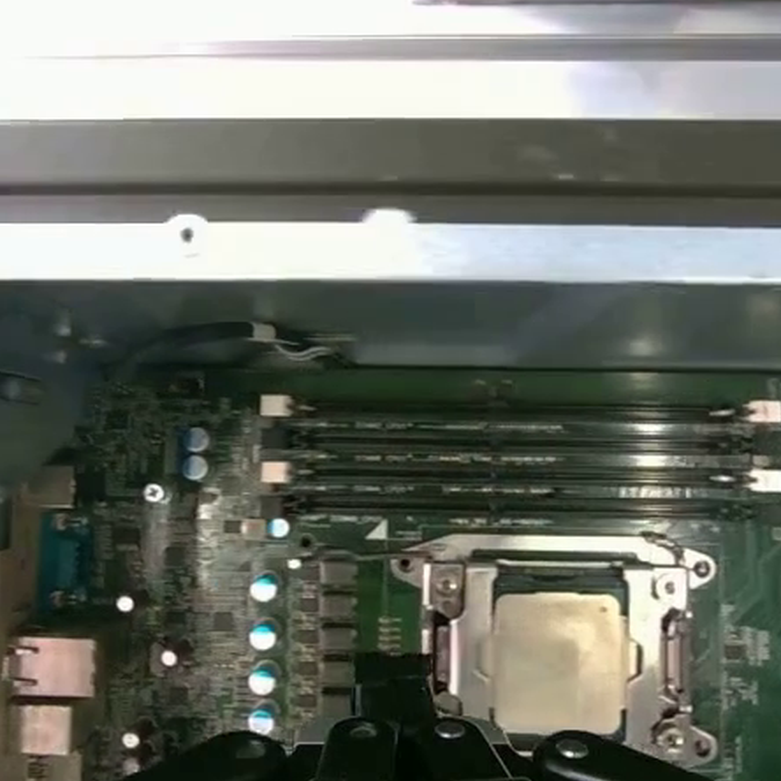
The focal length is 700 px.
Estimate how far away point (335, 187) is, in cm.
7.9
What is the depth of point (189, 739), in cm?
22.4
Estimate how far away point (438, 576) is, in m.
0.220
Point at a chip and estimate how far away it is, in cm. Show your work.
Location: (562, 653)
Opposite edges: (493, 663), (625, 663)
Apparent size = 625 - 493 = 132 px
Physical size ≈ 4.0 cm
Distance from the camera = focal length × physical size / apparent size = 700 × 4.0 / 132 = 21.2 cm
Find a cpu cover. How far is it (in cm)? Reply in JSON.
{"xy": [463, 591], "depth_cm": 21.9}
